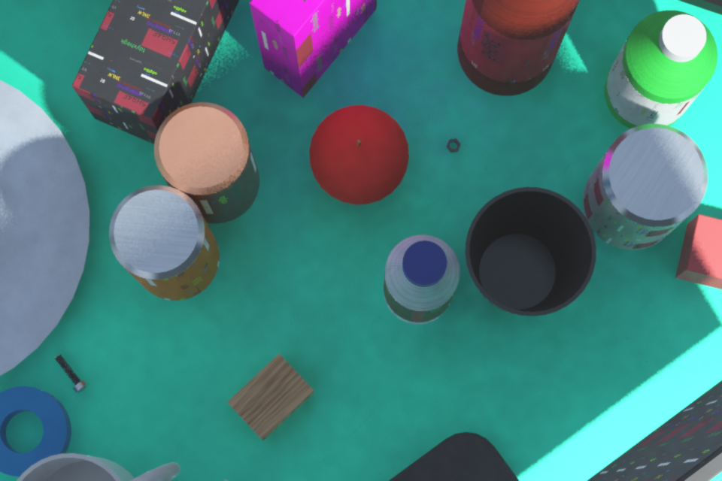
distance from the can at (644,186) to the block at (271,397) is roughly twelve inches
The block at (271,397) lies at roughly forty-six inches from the camera.
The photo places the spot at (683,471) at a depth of thirty inches.
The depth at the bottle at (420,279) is forty-two inches.
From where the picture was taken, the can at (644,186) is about forty-three inches away.
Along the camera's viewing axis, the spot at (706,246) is forty-six inches out.
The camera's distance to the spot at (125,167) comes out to forty-eight inches.
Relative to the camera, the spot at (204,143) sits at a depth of forty-three inches.
